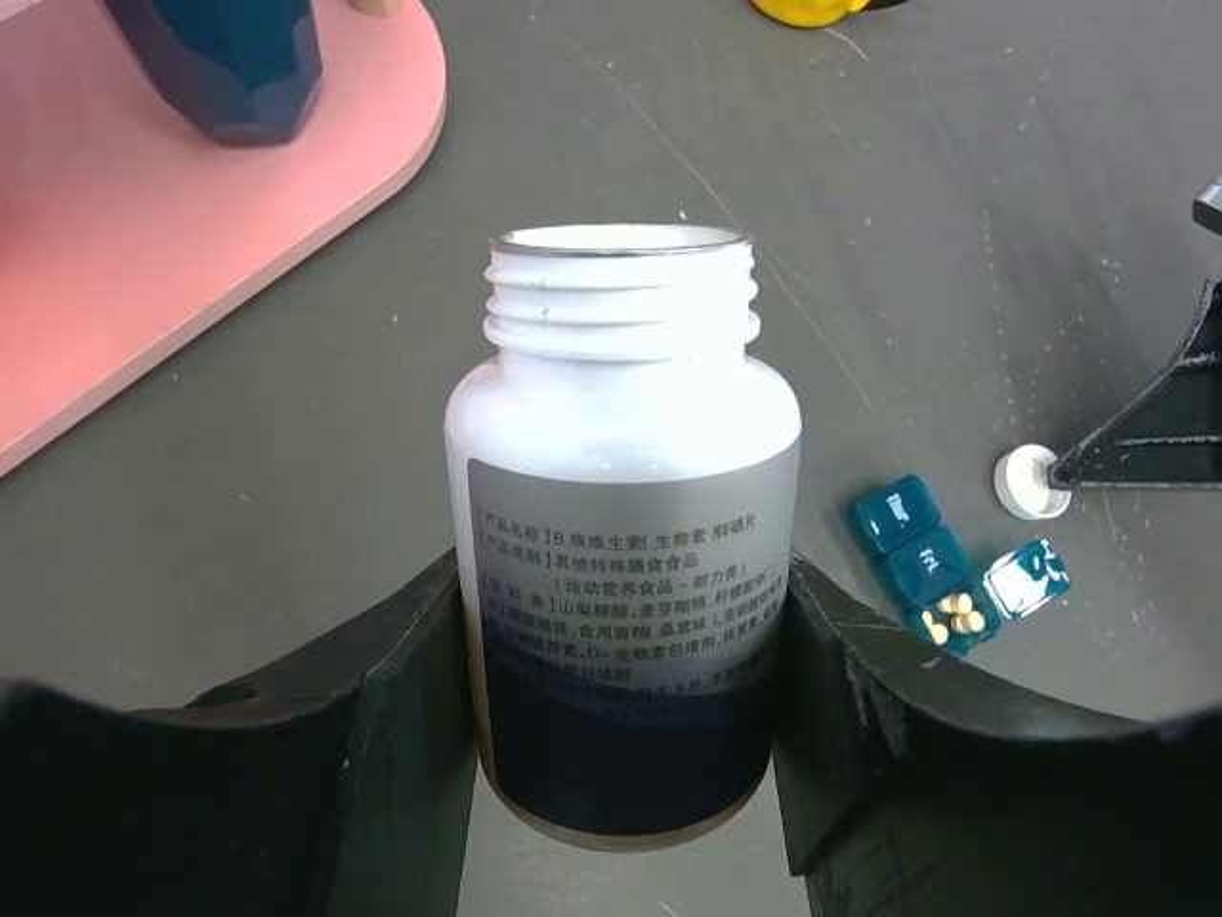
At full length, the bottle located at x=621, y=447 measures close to 9.4 cm.
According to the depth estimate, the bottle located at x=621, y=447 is 9.2 cm from the camera.
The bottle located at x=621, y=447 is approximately 4.8 cm in width.
